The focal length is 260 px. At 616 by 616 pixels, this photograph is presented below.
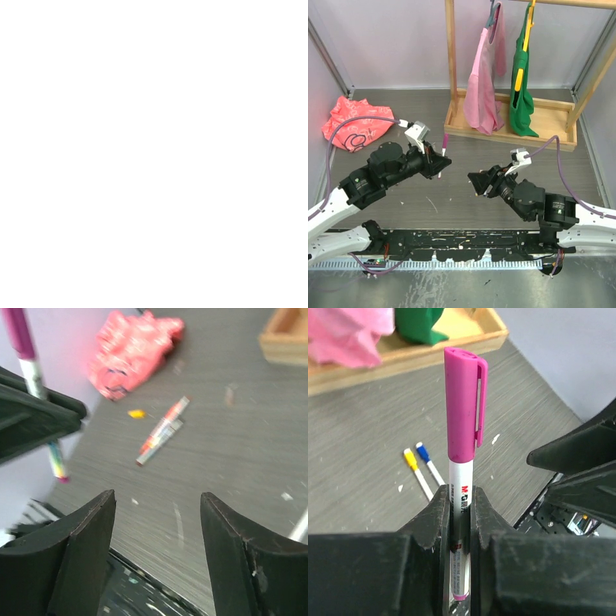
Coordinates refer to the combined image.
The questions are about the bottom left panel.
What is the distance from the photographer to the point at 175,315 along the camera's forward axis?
72.7cm

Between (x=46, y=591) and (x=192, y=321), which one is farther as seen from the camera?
(x=192, y=321)

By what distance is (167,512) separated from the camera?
460 millimetres

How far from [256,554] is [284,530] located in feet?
1.049

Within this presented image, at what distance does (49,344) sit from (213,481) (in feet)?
1.958

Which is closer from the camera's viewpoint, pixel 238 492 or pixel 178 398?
pixel 238 492

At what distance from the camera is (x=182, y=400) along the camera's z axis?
0.559 meters

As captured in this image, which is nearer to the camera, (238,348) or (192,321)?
(238,348)

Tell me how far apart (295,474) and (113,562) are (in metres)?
0.348

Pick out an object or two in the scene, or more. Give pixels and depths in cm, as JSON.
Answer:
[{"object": "orange-red pen", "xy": [172, 413], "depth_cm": 55.7}, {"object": "small yellow cap", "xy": [136, 413], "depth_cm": 62.1}]

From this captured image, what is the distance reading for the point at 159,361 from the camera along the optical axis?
634 millimetres

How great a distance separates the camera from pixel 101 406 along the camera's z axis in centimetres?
75.4

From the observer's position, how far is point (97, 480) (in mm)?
623

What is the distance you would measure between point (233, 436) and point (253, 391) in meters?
0.092

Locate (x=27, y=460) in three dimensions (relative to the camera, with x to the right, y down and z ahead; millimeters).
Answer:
(-355, -3, 732)

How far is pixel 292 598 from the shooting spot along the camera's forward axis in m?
0.050

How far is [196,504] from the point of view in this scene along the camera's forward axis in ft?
1.419

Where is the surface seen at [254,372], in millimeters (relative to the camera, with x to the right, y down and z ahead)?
(187, -166, 476)
